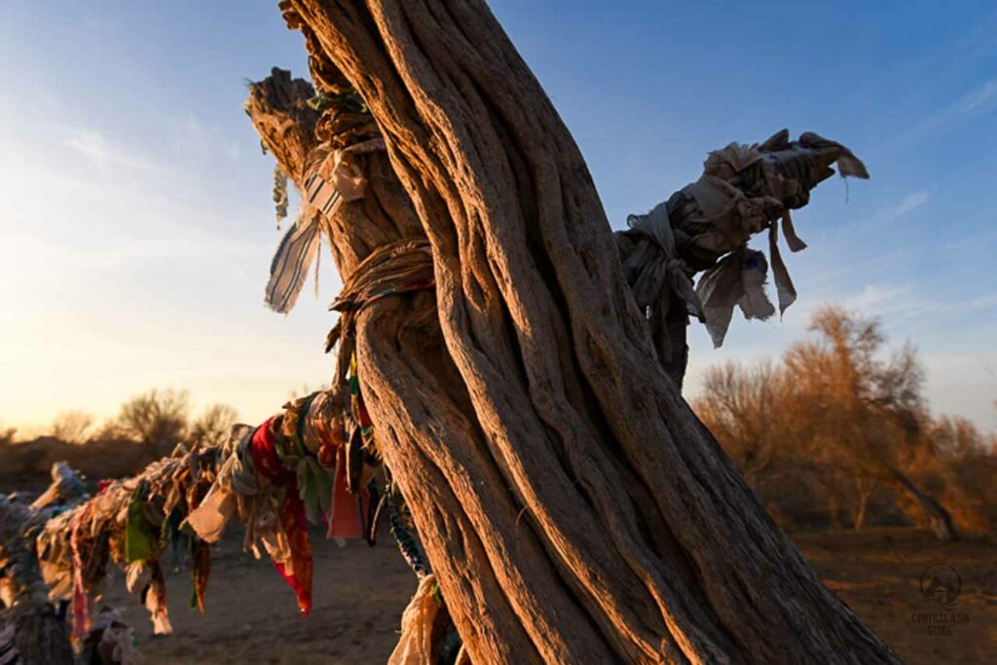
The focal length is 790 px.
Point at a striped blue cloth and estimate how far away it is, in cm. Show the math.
Location: (300, 244)
Edge pixels: (275, 310), (326, 181)
Size in pixels = √((326 − 275)² + (310 − 181)²) = 139 px
Physical size ≈ 27.5 cm
Depth = focal length × physical size / size in pixels = 790 × 27.5 / 139 = 156.3 cm
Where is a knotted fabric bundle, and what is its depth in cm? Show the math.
Location: (728, 230)
Edge pixels: (645, 309), (828, 139)
Size in pixels = √((828 − 645)² + (309 − 139)²) = 250 px
Physical size ≈ 45.5 cm
Depth = focal length × physical size / size in pixels = 790 × 45.5 / 250 = 143.8 cm
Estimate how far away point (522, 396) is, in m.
1.006
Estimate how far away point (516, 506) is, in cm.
98.7
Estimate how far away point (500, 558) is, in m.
0.955
